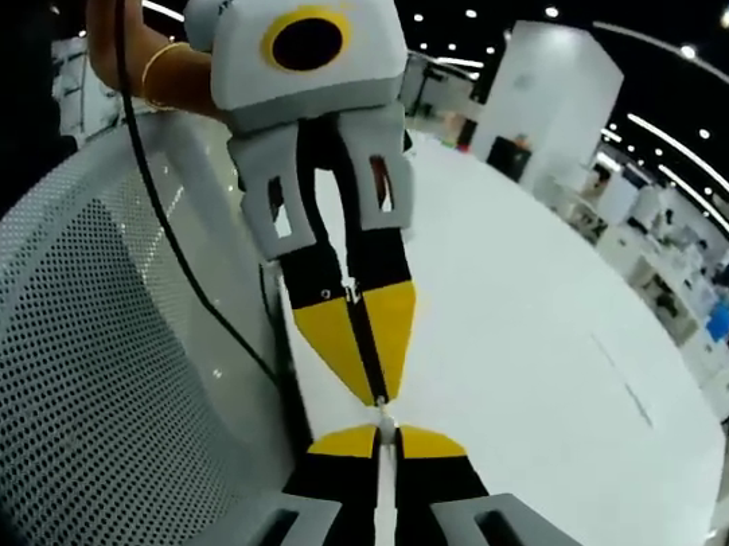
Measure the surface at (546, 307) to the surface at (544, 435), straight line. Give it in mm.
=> 299 mm.
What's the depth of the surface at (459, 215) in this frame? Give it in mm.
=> 723 mm.
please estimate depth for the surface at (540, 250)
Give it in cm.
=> 70.7 cm.
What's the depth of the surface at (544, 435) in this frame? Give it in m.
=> 0.271 m.
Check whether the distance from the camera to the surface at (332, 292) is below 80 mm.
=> No.
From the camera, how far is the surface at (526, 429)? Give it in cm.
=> 27.6 cm.
